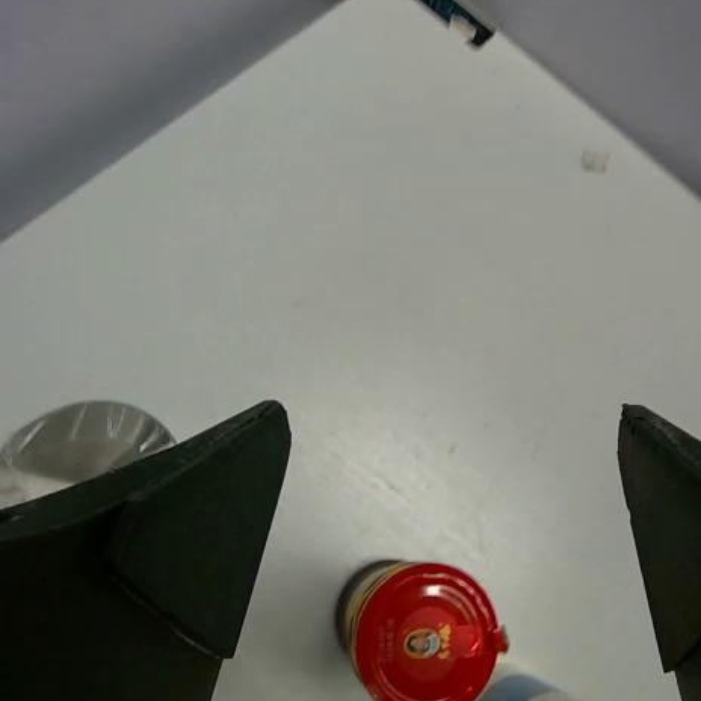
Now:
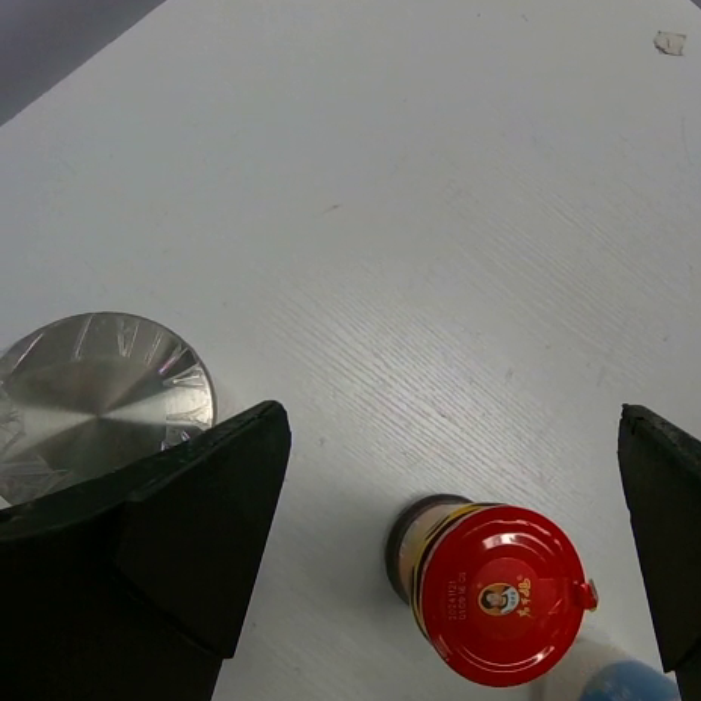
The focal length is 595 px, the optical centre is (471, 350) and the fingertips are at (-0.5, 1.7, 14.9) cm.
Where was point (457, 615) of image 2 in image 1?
[385, 658]
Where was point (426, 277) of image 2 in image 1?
[379, 363]
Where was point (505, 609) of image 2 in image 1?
[427, 653]
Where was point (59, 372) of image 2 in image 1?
[58, 450]
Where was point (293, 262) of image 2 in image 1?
[261, 351]
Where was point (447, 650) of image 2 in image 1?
[376, 689]
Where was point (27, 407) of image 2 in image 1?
[29, 479]
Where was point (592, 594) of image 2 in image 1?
[504, 638]
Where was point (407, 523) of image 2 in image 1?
[354, 585]
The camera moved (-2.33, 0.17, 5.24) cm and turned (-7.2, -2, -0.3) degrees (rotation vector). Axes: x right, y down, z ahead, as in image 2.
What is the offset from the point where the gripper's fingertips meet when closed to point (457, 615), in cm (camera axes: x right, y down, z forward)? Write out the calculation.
Match in image 1: (385, 658)
Lens distortion: small
Without the rotation = (385, 658) rotated by (7.2, 2, 0.3) degrees = (409, 567)
Disparity in x = 409 − 457 = -48 px
Pixels from centre = 409 − 471 = -62 px
Depth = (focal length × move right − pixels from centre × move ahead) / disparity = (595 × (-2.33) − (-62) × 5.24) / (-48) = (-1386.35 − (-324.88)) / (-48) = -1061.47 / (-48) = 22.1 cm
Right of the camera = (x − centre x) × depth / focal length = (457 − 471) × 22.1 / 595 = -0.5 cm
Down from the camera = (y − centre y) × depth / focal length = (615 − 350) × 22.1 / 595 = 9.8 cm
From the fingertips = (right, down, depth) − fingertips = (-0.5, 9.8, 22.1) − (-0.5, 1.7, 14.9) = (0.0, 8.1, 7.2) cm
Would the fingertips close on that exact spot? no
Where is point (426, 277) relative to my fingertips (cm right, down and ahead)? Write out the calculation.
Match in image 1: (379, 363)
Lens distortion: small
Without the rotation = (379, 363) rotated by (7.2, 2, 0.3) degrees = (400, 288)
Disparity in x = 400 − 426 = -26 px
Pixels from centre = 400 − 471 = -71 px
Depth = (focal length × move right − pixels from centre × move ahead) / disparity = (595 × (-2.33) − (-71) × 5.24) / (-26) = (-1386.35 − (-372.04)) / (-26) = -1014.31 / (-26) = 39.0 cm
Right of the camera = (x − centre x) × depth / focal length = (426 − 471) × 39.0 / 595 = -2.9 cm
Down from the camera = (y − centre y) × depth / focal length = (277 − 350) × 39.0 / 595 = -4.8 cm
From the fingertips = (right, down, depth) − fingertips = (-2.9, -4.8, 39.0) − (-0.5, 1.7, 14.9) = (-2.4, -6.5, 24.1) cm
Would the fingertips close on that exact spot? no
